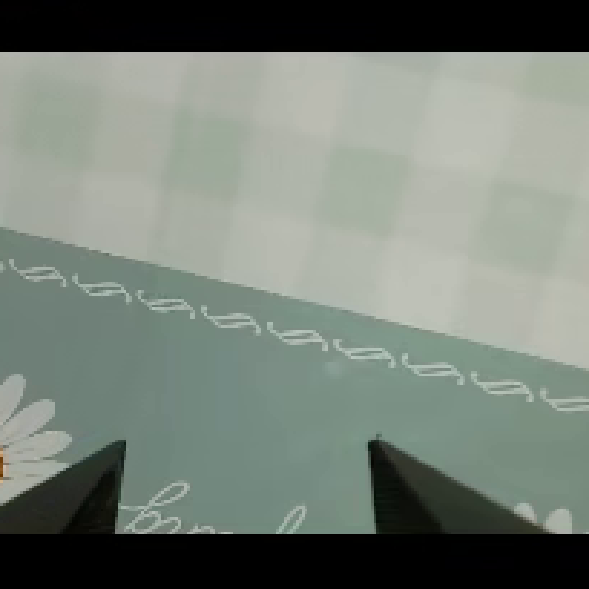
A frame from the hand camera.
<question>From where this photo was taken, how far away is the spot at [153, 248]? Roughly is fine. Tell me briefly.</question>
<answer>The depth is 13 inches.</answer>
<question>I'm wondering how far the spot at [251, 326] is from the spot at [168, 489]. Roughly is fine. Tell me briefly.</question>
<answer>4 inches or so.</answer>
<question>Now find how far the spot at [464, 472] is from the spot at [369, 239]. Roughly is fine. Tell me briefly.</question>
<answer>Looks like 5 inches.</answer>
<question>Distance of the spot at [464, 472] from the lens? Roughly is fine. Tell me briefly.</question>
<answer>14 inches.</answer>
<question>In this picture, how far from the camera is the spot at [369, 239]? Roughly is fine. Tell me briefly.</question>
<answer>Roughly 14 inches.</answer>
<question>Given 20 inches, is the spot at [320, 211] nearer the camera than that?</question>
<answer>Yep.</answer>
<question>30 inches: is the spot at [168, 489] farther than that from the camera?</question>
<answer>Nope.</answer>
